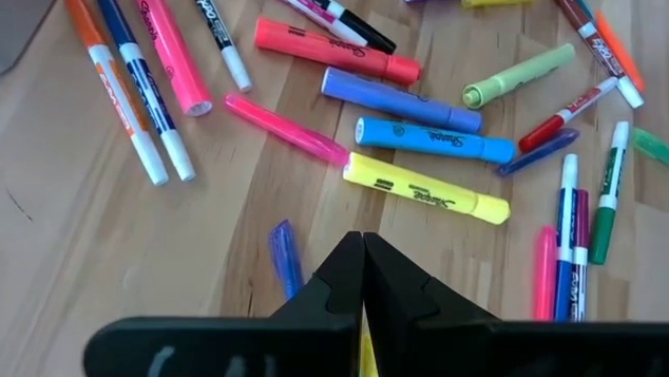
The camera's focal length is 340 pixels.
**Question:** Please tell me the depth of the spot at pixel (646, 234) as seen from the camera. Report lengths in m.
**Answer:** It's about 0.283 meters away.

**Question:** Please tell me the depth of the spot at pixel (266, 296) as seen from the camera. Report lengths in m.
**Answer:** It's about 0.199 meters away.

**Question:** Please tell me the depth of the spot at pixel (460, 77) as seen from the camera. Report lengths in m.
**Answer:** It's about 0.275 meters away.

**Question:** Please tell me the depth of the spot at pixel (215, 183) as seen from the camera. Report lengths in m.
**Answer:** It's about 0.208 meters away.

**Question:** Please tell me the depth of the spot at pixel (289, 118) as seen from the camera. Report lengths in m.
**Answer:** It's about 0.230 meters away.

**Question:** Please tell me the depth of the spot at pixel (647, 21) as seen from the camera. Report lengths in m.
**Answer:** It's about 0.354 meters away.

